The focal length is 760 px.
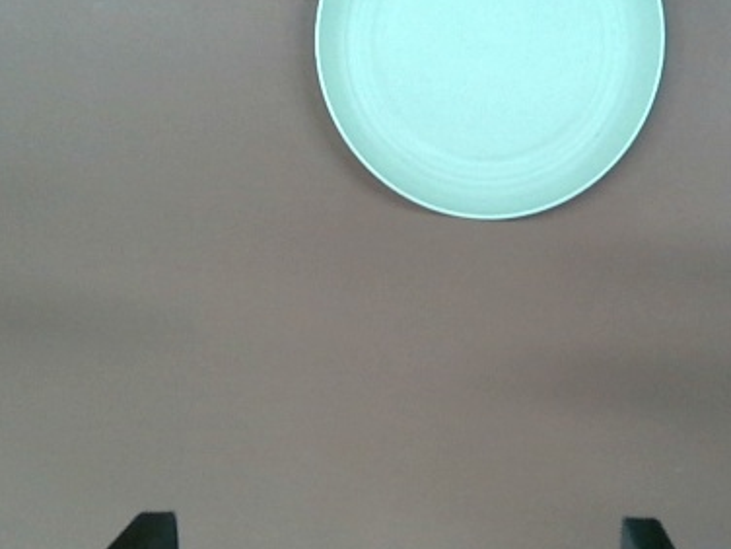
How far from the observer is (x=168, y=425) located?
0.601 m

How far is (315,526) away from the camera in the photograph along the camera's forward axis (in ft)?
2.007

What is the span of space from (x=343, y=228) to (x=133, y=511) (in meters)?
0.288

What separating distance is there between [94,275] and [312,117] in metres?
0.199

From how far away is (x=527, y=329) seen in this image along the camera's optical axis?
548 mm

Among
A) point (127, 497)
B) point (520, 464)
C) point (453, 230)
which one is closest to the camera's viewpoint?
point (453, 230)

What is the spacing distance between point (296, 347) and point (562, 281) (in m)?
0.203

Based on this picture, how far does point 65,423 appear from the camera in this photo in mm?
609

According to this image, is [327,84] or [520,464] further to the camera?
[520,464]

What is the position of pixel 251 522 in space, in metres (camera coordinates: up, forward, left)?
(-0.197, 0.616, 0.089)

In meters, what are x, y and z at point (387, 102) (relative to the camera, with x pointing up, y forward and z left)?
(0.117, 0.512, -0.016)

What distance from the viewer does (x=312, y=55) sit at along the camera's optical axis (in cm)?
51.5

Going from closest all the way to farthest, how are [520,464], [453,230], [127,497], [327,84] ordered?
[327,84]
[453,230]
[520,464]
[127,497]

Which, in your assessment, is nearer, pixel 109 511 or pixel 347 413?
pixel 347 413

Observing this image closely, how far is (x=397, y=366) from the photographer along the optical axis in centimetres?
56.8

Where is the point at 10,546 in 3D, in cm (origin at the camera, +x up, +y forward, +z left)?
(-21.8, 64.4, 28.3)

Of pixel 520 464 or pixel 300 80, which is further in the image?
pixel 520 464

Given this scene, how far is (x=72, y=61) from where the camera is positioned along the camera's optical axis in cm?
53.4

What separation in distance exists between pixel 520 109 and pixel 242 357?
273mm

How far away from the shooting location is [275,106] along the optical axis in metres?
0.526

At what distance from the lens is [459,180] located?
1.699 ft

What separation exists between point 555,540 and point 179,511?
0.984ft

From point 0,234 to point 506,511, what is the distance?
1.414 ft
